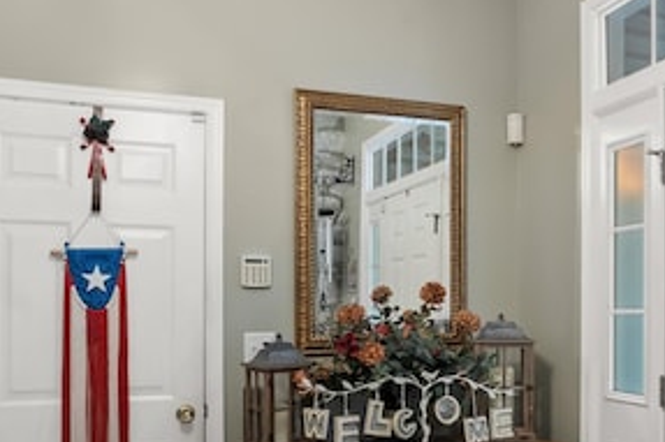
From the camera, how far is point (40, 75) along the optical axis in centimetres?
291

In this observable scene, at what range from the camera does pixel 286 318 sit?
3.04 metres

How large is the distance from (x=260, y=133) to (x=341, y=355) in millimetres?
979

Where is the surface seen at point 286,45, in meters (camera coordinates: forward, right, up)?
(3.18, -0.17, 0.69)

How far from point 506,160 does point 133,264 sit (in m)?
1.65

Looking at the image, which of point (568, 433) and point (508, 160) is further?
point (508, 160)

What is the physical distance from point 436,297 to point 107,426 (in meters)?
1.29

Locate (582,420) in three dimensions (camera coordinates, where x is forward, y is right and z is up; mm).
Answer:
(2753, 975, -774)

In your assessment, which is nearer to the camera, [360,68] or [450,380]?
[450,380]

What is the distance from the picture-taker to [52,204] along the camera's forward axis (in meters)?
2.87

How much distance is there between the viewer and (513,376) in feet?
9.50

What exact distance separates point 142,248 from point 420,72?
1.38 metres

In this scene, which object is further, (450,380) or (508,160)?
(508,160)

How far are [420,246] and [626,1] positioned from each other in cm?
124

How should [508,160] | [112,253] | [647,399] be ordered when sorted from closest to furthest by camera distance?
[647,399], [112,253], [508,160]

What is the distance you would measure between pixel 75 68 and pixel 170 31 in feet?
1.22

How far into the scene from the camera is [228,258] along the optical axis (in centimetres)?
300

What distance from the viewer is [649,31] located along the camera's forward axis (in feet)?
8.51

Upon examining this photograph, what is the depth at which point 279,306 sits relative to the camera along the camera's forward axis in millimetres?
3032

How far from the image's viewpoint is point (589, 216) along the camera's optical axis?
2.79 meters

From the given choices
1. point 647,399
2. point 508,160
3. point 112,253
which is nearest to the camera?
point 647,399

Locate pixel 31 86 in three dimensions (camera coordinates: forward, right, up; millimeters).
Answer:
(2885, -1032, 452)

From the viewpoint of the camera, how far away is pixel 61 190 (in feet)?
9.45
